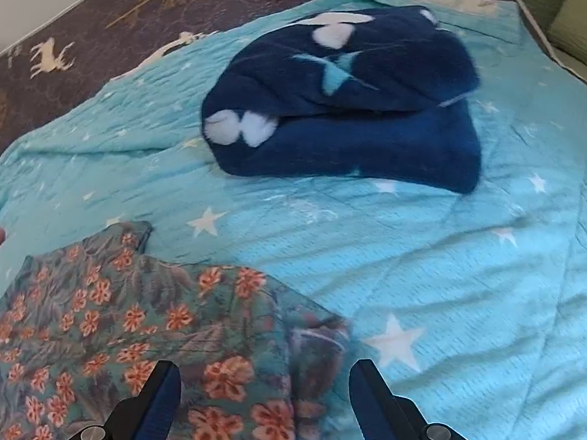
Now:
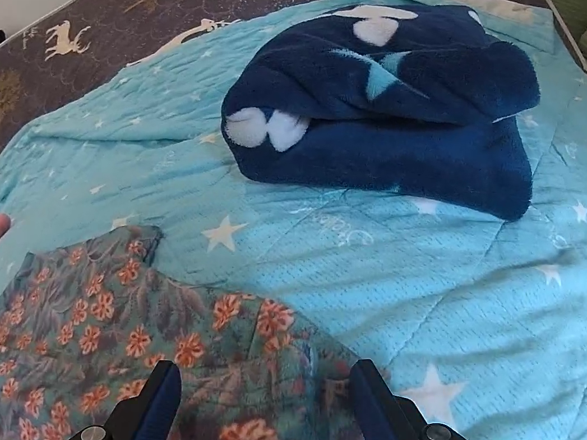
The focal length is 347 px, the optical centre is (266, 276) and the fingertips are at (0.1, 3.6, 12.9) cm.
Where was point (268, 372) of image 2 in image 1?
[243, 318]
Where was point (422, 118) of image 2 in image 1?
[376, 108]
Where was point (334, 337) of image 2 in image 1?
[304, 295]
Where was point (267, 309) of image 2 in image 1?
[243, 274]
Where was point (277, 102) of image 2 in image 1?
[248, 104]
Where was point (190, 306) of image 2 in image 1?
[179, 282]
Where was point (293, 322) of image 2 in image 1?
[266, 283]
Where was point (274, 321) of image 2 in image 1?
[250, 284]
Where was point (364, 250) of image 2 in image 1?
[329, 225]
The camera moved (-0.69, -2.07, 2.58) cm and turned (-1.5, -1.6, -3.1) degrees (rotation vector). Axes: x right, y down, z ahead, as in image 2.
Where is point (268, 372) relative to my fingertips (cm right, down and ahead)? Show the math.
Same point in image 1: (243, 318)
Lens distortion: small
Without the rotation = (243, 318) rotated by (1.5, 1.6, 3.1) degrees = (251, 308)
Disparity in y = 308 − 372 = -64 px
Pixels from centre = 308 − 276 = 32 px
Depth = (focal length × move down − pixels from centre × move ahead) ÷ disparity = (347 × (-2.07) − 32 × 2.58) ÷ (-64) = (-718.29 − 82.56) ÷ (-64) = -800.85 ÷ (-64) = 12.5 cm
Right of the camera = (x − centre x) × depth ÷ focal length = (268 − 266) × 12.5 ÷ 347 = 0.1 cm
Down from the camera = (y − centre y) × depth ÷ focal length = (372 − 276) × 12.5 ÷ 347 = 3.5 cm
Offset = (right, down, depth) − fingertips = (0.1, 3.5, 12.5) − (0.1, 3.6, 12.9) = (0.0, -0.1, -0.4) cm
Between the fingers? yes
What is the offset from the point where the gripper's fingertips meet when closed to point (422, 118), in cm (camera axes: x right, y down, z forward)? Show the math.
Same point in image 1: (376, 108)
Lens distortion: too large to triangulate
Depth by eye ≈ 17.2 cm
Right of the camera ≈ 9.1 cm
Down from the camera ≈ -9.2 cm
Offset = (right, down, depth) − fingertips = (9.1, -9.2, 17.2) − (0.1, 3.6, 12.9) = (9.0, -12.8, 4.3) cm
Between the fingers? no
